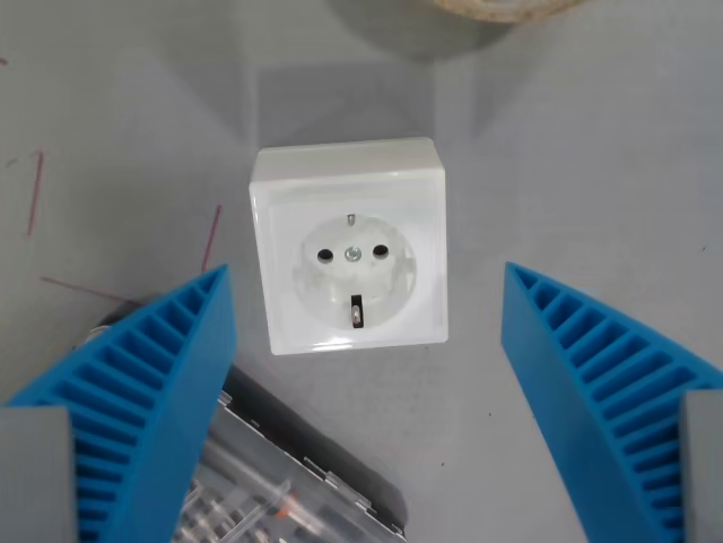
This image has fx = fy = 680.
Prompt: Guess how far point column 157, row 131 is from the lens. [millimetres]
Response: About 248 mm.

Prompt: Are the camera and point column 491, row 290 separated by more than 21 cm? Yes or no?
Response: yes

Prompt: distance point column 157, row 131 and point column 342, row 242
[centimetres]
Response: Best guess: 8.1 cm.

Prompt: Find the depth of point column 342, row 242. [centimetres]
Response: Point column 342, row 242 sits about 23.0 cm away.

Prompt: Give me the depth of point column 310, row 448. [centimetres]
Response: It's about 30.5 cm away.

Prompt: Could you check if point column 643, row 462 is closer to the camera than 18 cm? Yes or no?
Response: yes

